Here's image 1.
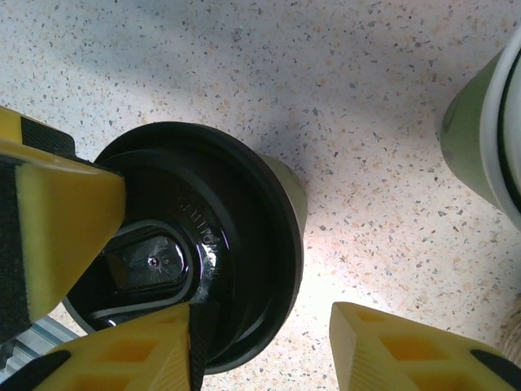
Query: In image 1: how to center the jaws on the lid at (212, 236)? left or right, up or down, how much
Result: 1.5 cm to the left; 2.3 cm up
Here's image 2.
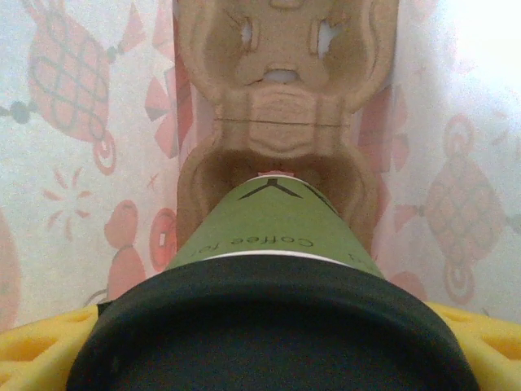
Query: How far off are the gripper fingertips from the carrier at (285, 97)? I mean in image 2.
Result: 9.7 cm
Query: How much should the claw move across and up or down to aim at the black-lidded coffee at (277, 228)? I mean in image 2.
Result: 0.2 cm to the right; 3.1 cm up
